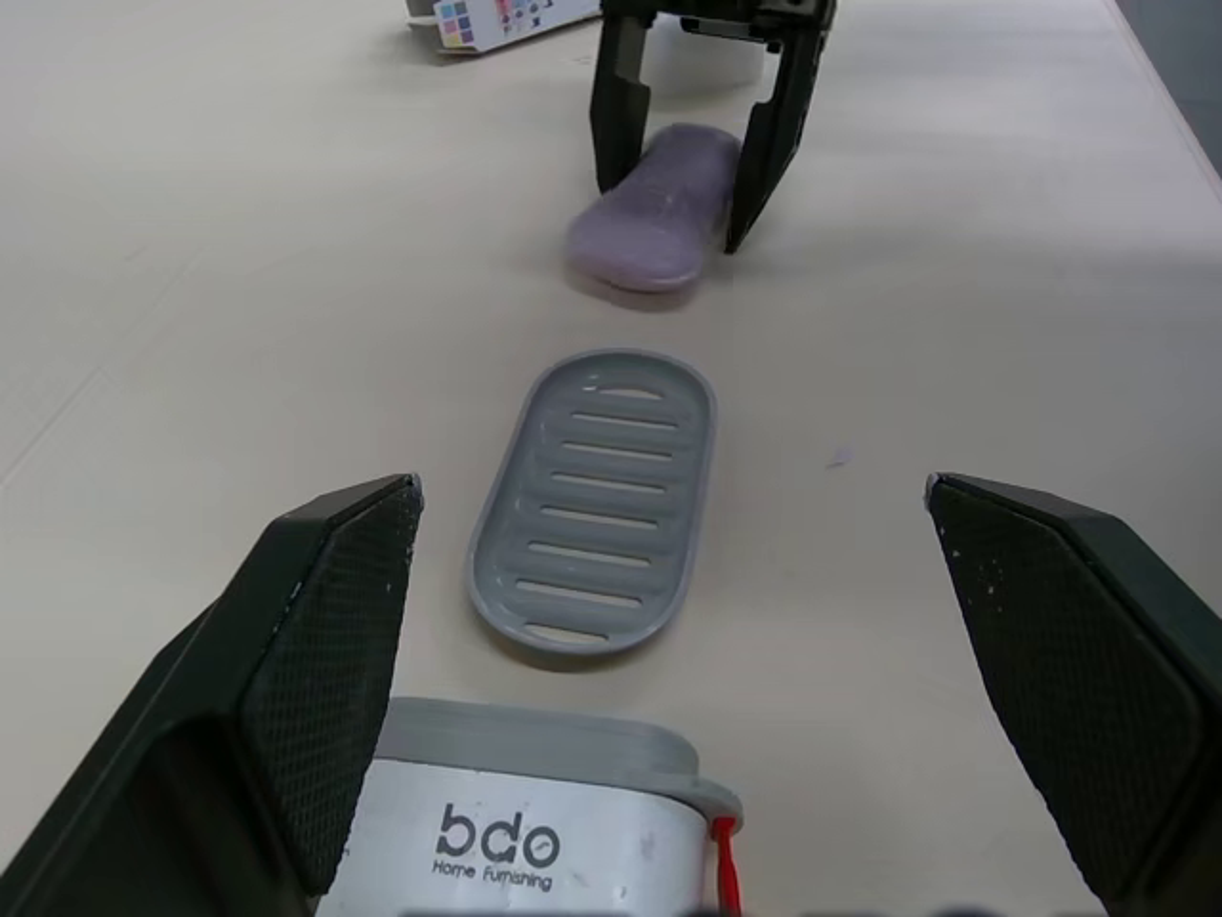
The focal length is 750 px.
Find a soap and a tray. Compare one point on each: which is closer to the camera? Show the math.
Soap: pixel (657, 213), depth ≈ 26.4 cm
Tray: pixel (594, 501), depth ≈ 20.2 cm
Comparison: 20.2 < 26.4
Closer to the camera: tray
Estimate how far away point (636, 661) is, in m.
0.18
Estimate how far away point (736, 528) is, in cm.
20.1
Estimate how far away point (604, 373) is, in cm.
23.3
